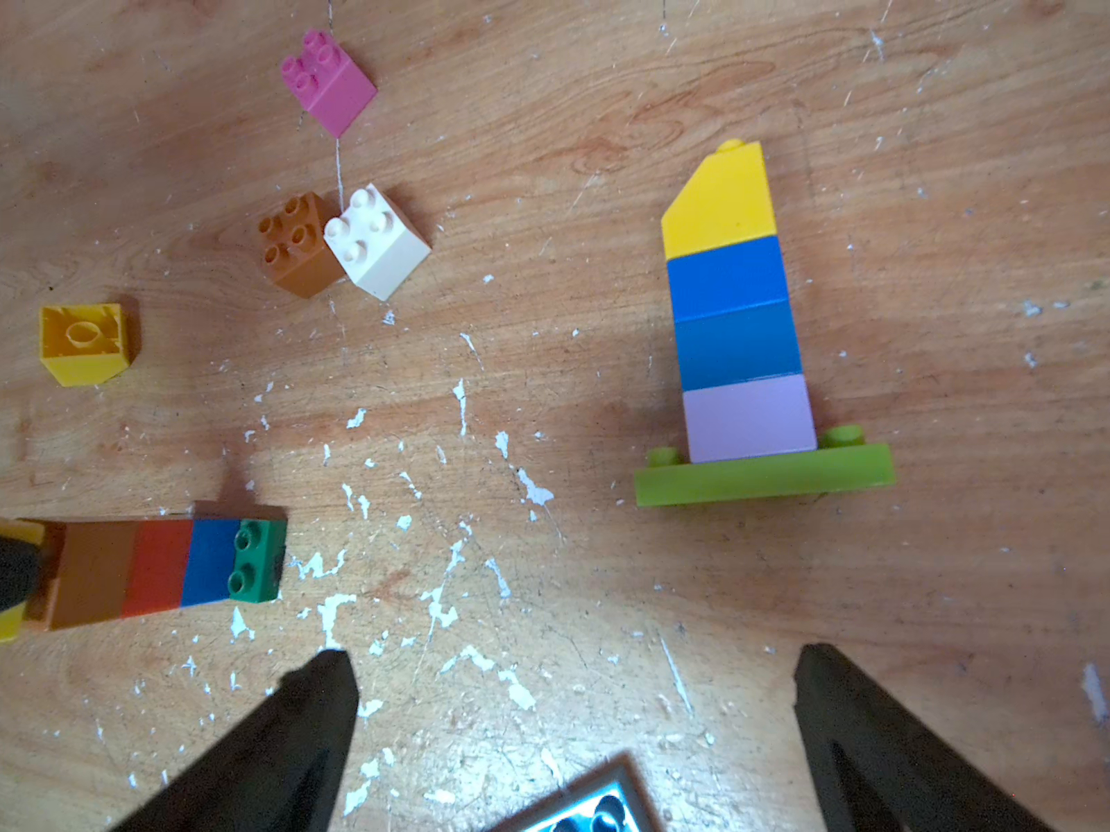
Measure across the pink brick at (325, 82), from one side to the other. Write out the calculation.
True size ≈ 3.3 cm
Edge pixels: (301, 105), (351, 59)
Apparent size = √((351 - 301)² + (105 - 59)²) = 68 px
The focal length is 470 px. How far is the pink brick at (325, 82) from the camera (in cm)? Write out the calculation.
Distance from the camera = focal length × true size / apparent size = 470 × 3.3 / 68 = 22.8 cm
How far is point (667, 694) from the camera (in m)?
0.149
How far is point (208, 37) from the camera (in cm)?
30.0
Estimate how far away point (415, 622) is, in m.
0.180
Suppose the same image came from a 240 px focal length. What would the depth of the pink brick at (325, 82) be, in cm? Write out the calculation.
Distance from the camera = focal length × true size / apparent size = 240 × 3.3 / 68 = 11.6 cm
